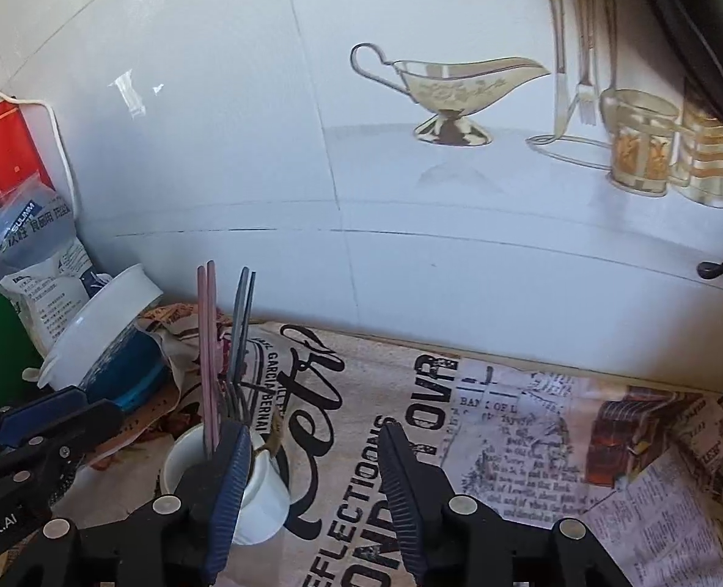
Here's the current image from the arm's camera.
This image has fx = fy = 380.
Taking depth into account, what's the distance between the spot at (445,206) and the spot at (368,390)?
22 centimeters

Is the spot at (278,426) or is the spot at (445,206) the farther one from the camera?
the spot at (278,426)

is the spot at (260,499) behind the spot at (294,503) depth-wise
Return a boolean.
false

What is the depth value of the spot at (88,479)?
32 centimeters

